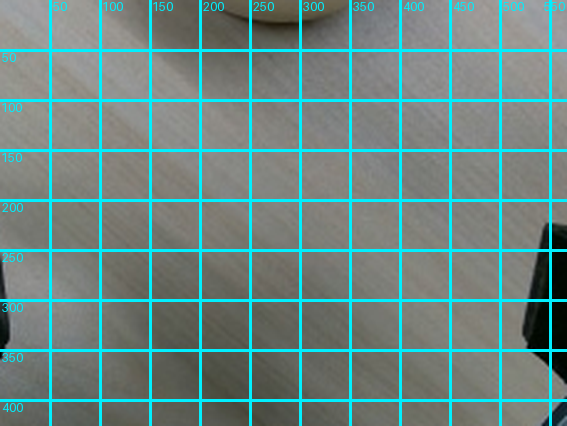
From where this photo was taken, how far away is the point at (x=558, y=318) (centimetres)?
Estimated at 8.8 centimetres.
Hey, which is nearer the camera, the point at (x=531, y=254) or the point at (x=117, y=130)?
The point at (x=117, y=130) is closer to the camera.
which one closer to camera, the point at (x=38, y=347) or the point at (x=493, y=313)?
Pretty sure it's the point at (x=38, y=347).
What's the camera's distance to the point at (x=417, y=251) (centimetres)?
Roughly 14.1 centimetres from the viewpoint.
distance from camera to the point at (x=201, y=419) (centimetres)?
It's 13.3 centimetres away.
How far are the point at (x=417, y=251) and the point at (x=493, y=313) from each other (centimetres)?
roughly 2.7 centimetres
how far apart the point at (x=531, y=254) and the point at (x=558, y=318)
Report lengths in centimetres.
Straight line: 6.5 centimetres.
